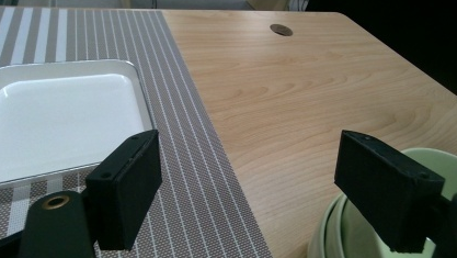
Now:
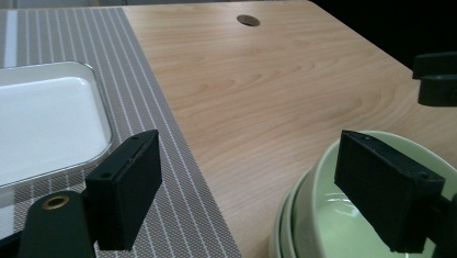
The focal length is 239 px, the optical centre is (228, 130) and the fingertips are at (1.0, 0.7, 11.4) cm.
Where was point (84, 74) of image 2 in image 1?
[127, 72]
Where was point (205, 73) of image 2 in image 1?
[240, 78]
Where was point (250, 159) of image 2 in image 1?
[283, 167]
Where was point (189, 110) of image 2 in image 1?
[224, 114]
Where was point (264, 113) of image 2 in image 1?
[298, 122]
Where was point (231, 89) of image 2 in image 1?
[265, 96]
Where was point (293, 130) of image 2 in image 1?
[326, 141]
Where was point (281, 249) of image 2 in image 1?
[326, 257]
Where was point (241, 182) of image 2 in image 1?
[275, 189]
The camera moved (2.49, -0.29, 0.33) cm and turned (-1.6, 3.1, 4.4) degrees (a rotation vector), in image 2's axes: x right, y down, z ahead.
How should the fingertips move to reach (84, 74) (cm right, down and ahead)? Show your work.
Match in image 1: (127, 72)
Lens distortion: small
Corrected for the turn = (127, 72) rotated by (1.6, -3.1, -4.4) degrees = (106, 72)
Disparity in x = 106 - 84 = 22 px
Pixels from centre = 106 - 228 = -122 px
Depth = (focal length × move right - pixels from centre × move ahead) / disparity = (239 × 2.49 - (-122) × 0.33) / 22 = (595.11 - (-40.26)) / 22 = 635.37 / 22 = 28.9 cm
Right of the camera ≈ -17.5 cm
Down from the camera ≈ -6.9 cm
From the fingertips = (right, down, depth) - fingertips = (-17.5, -6.9, 28.9) - (1.0, 0.7, 11.4) = (-18.5, -7.6, 17.5) cm
If I closed now, would that point be between the fingertips? no
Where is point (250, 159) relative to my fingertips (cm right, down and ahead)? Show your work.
Match in image 1: (283, 167)
Lens distortion: small
Corrected for the turn = (283, 167) rotated by (1.6, -3.1, -4.4) degrees = (272, 156)
Disparity in x = 272 - 250 = 22 px
Pixels from centre = 272 - 228 = 44 px
Depth = (focal length × move right - pixels from centre × move ahead) / disparity = (239 × 2.49 - 44 × 0.33) / 22 = (595.11 - 14.52) / 22 = 580.59 / 22 = 26.4 cm
Right of the camera = (x - centre x) × depth / focal length = (250 - 228) × 26.4 / 239 = 2.4 cm
Down from the camera = (y - centre y) × depth / focal length = (159 - 130) × 26.4 / 239 = 3.2 cm
From the fingertips = (right, down, depth) - fingertips = (2.4, 3.2, 26.4) - (1.0, 0.7, 11.4) = (1.4, 2.5, 15.0) cm
If I closed now, would that point be between the fingertips? no
